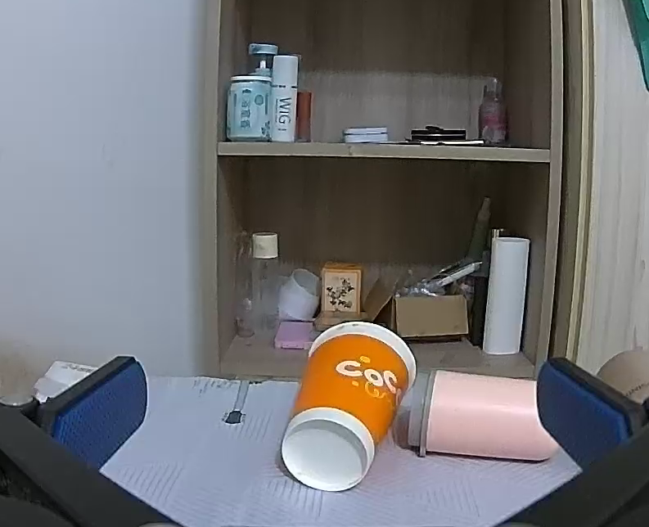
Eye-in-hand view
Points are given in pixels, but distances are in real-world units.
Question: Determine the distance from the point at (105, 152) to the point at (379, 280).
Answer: About 61.0 centimetres apart.

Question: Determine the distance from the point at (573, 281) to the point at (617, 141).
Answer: About 20.0 centimetres apart.

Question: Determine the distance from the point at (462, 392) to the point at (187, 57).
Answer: About 94.2 centimetres apart.

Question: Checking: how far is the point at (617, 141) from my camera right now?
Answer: Looks like 73.4 centimetres.

